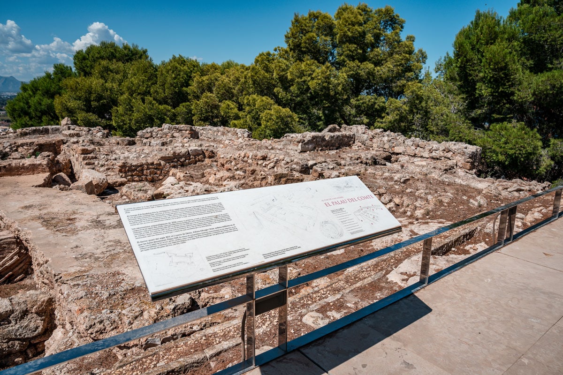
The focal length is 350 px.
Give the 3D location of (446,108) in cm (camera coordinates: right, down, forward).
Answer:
(860, -412, 1802)

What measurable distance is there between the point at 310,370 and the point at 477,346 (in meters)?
1.30

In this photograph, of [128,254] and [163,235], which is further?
[128,254]

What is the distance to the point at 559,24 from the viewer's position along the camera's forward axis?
14773mm

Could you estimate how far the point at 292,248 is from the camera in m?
2.37

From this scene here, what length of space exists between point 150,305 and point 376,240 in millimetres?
4064

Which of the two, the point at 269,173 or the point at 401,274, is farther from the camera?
the point at 269,173

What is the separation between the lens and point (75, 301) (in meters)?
3.99

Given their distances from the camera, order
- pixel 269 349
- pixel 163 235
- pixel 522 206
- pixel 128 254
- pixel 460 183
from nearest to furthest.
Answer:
pixel 163 235 → pixel 269 349 → pixel 128 254 → pixel 522 206 → pixel 460 183

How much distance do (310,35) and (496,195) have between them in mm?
17933

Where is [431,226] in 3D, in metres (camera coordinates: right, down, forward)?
(2.94, 0.76, 6.76)

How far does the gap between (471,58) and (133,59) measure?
35.6 meters

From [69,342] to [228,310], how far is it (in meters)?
1.67

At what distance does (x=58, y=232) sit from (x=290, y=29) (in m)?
22.1

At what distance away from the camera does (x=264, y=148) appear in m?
14.1

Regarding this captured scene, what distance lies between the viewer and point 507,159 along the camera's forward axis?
14.1 m

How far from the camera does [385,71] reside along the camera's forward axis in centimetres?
2070

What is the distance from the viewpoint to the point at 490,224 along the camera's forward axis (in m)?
6.33

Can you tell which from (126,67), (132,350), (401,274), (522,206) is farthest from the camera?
(126,67)

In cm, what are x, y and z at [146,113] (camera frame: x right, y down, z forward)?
(-1095, -598, 2795)

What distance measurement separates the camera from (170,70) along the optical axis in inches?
1239

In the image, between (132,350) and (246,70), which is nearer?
(132,350)

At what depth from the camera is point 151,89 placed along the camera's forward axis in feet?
101
